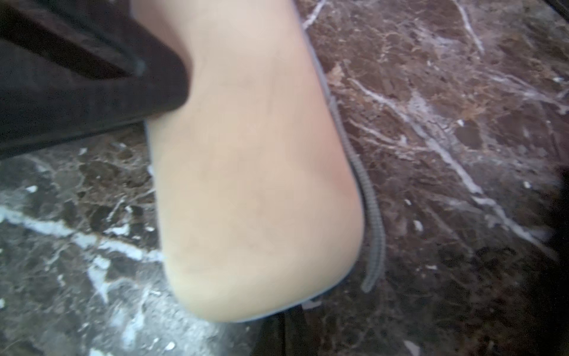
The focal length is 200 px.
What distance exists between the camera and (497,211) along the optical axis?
0.11 m

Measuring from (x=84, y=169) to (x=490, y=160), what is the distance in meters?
0.23

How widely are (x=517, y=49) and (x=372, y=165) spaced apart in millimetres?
125

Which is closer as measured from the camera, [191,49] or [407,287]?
[191,49]

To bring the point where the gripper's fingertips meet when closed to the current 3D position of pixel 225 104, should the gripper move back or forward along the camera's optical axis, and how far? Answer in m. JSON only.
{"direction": "back", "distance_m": 0.020}

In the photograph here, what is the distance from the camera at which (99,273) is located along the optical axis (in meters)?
0.10

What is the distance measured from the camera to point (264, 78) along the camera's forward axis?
0.08 meters

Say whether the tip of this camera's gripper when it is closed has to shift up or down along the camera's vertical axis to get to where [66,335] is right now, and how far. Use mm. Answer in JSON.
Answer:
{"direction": "down", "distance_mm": 18}

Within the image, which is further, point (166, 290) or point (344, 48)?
point (344, 48)

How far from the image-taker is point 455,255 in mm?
104

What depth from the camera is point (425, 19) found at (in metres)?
0.13

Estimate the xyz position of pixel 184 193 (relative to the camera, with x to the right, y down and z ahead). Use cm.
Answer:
(-3.6, 0.4, 7.4)

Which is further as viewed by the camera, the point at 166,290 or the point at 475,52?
the point at 475,52

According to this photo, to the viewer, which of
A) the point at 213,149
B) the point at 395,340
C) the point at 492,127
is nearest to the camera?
the point at 213,149

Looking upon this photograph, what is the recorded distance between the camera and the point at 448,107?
0.12 meters

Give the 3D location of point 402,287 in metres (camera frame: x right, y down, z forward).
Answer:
(0.061, 0.049, 0.101)

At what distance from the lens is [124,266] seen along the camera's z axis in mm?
102

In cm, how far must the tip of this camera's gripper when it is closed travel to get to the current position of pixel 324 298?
2.2

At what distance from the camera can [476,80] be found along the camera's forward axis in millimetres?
125

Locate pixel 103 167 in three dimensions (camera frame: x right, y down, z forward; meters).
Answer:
(-0.101, -0.008, 0.112)

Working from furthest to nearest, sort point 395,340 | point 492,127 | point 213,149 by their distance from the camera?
point 492,127
point 395,340
point 213,149

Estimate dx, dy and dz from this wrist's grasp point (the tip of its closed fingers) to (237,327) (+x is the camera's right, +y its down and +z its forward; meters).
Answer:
(-0.022, 0.014, 0.001)

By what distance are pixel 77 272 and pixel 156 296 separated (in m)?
0.04

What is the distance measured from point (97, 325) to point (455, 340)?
0.17 m

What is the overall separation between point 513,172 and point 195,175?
0.552 ft

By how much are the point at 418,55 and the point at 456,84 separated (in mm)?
29

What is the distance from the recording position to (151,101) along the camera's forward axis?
64 mm
